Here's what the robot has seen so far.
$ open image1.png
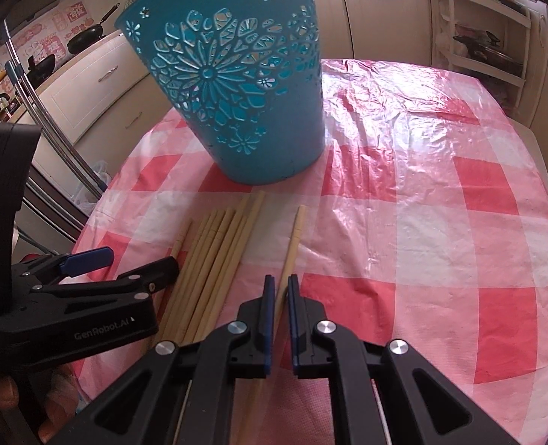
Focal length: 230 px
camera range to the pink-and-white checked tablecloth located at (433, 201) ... 132 mm
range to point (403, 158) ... 158 mm
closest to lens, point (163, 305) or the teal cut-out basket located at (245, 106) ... the teal cut-out basket located at (245, 106)
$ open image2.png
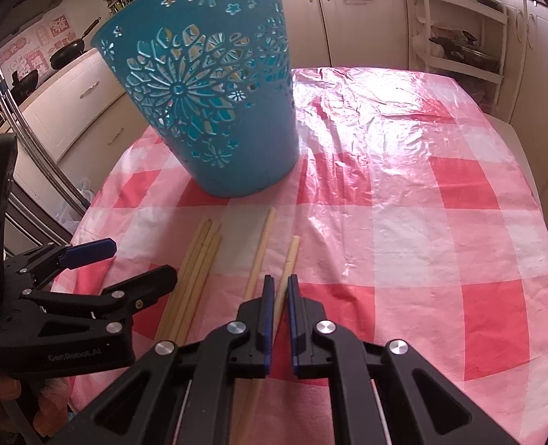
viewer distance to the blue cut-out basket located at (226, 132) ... 133 mm
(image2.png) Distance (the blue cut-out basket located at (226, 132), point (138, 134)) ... 1417 mm
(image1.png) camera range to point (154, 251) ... 175 mm
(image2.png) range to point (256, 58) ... 102 mm
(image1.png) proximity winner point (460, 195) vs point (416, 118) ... point (460, 195)
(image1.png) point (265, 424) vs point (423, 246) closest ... point (265, 424)
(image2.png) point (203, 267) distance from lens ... 151 mm
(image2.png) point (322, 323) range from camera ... 78 mm
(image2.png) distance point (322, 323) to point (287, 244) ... 73 mm
